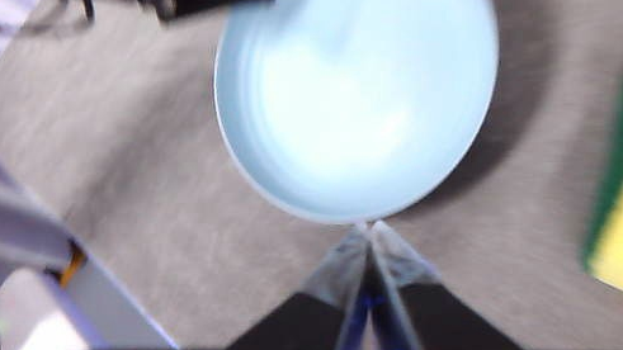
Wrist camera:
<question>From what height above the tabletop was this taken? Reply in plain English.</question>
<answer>The camera is at 30.9 cm.</answer>
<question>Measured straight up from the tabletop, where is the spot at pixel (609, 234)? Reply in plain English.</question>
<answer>Its height is 6.0 cm.</answer>
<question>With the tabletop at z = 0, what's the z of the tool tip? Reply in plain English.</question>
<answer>The tips are 19.4 cm up.</answer>
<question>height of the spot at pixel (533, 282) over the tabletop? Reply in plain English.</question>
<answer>It's 0.0 cm up.</answer>
